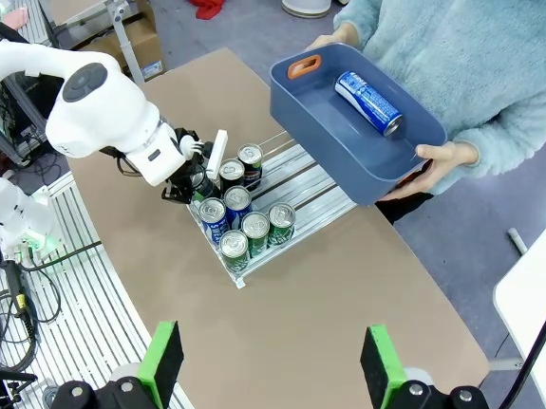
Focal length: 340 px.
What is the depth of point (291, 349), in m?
0.68
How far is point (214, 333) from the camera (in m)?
0.69
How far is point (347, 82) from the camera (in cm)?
57.7
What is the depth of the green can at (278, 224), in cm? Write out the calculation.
Actual size ≈ 4.3 cm
Edges: (270, 224), (293, 224)
Size in pixels = 293 - 270 = 23 px
Distance from the camera = focal length × actual size / size in pixels = 340 × 4.3 / 23 = 63.6 cm
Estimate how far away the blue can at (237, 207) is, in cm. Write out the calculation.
Actual size ≈ 4.6 cm
Edges: (226, 207), (251, 207)
Size in pixels = 251 - 226 = 25 px
Distance from the camera = focal length × actual size / size in pixels = 340 × 4.6 / 25 = 62.6 cm
